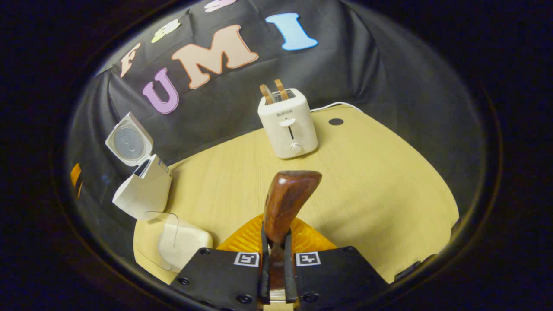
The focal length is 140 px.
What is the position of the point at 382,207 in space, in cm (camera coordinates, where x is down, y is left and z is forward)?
(10.6, -20.4, 19.3)

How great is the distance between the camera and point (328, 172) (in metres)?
0.309

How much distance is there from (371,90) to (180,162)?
3.734 ft

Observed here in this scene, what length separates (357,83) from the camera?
0.509 m

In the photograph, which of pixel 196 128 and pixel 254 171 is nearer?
pixel 254 171

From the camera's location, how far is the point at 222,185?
1.272 ft

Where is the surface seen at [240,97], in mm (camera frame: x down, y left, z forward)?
(-332, 176, 590)

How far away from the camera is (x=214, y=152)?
57.6 centimetres

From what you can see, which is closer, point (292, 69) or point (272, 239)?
point (272, 239)

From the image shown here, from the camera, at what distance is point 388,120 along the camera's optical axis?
24.05 inches

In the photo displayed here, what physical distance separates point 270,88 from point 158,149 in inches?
32.95

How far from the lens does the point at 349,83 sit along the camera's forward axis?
0.519 metres

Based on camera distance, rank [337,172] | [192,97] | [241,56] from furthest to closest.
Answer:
[192,97]
[241,56]
[337,172]

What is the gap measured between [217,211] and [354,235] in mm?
321

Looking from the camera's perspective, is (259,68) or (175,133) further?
(175,133)

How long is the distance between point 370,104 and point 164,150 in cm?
131.0

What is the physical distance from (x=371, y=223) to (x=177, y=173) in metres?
0.758

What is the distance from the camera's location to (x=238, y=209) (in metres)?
0.304

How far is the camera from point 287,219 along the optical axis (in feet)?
0.282

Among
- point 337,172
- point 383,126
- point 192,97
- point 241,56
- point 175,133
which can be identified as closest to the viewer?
point 337,172

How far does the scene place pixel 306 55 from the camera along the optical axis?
17.46 inches

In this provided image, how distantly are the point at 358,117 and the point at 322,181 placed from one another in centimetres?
35.0

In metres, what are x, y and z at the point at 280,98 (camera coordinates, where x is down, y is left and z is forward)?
(-0.202, -0.011, 0.376)
